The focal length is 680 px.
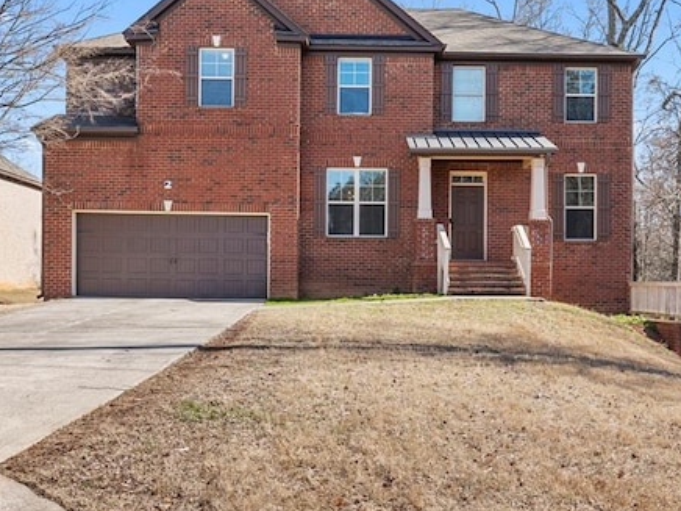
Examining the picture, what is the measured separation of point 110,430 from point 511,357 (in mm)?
5312

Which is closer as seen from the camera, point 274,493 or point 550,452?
point 274,493

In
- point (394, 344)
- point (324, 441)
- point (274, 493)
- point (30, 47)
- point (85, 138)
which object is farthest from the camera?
point (85, 138)

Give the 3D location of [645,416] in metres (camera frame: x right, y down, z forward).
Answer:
(2.96, 1.56, 6.66)

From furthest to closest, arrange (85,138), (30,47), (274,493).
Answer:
1. (85,138)
2. (30,47)
3. (274,493)

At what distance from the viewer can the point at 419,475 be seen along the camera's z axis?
469 centimetres

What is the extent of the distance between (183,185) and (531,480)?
40.5 ft

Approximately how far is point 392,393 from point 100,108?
12401 mm

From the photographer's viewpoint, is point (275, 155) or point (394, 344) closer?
point (394, 344)

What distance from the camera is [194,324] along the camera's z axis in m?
11.0

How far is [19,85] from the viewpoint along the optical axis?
41.3ft

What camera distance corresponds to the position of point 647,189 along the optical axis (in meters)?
21.7

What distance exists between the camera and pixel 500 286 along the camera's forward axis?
15141mm

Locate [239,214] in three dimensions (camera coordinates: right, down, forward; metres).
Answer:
(-2.34, -0.95, 15.86)

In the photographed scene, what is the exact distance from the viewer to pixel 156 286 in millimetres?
15989

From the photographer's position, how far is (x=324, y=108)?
16.2 metres

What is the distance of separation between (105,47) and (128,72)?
835 mm

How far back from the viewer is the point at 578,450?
539 centimetres

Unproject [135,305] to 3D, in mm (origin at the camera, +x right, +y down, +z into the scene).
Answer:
(-4195, 1014, 14045)

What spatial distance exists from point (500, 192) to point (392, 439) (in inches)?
478

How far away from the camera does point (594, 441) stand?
5.64 m

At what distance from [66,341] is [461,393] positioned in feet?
18.3

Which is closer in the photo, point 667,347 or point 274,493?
point 274,493
